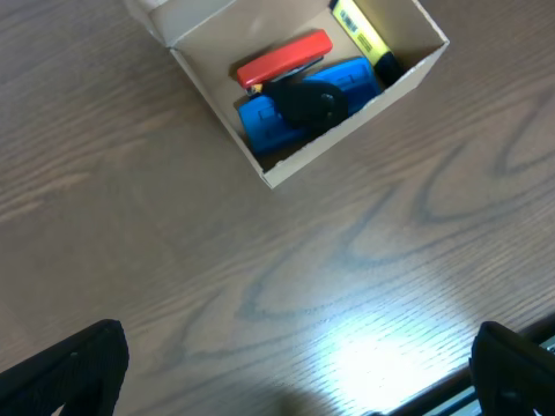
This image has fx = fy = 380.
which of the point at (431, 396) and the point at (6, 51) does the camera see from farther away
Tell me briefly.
the point at (6, 51)

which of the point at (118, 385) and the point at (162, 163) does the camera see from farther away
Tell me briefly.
the point at (162, 163)

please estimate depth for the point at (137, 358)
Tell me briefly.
It's roughly 40.2 cm from the lens.

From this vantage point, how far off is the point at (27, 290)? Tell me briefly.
It's 41.7 cm away.

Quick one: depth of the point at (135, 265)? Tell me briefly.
Depth: 40.9 cm.

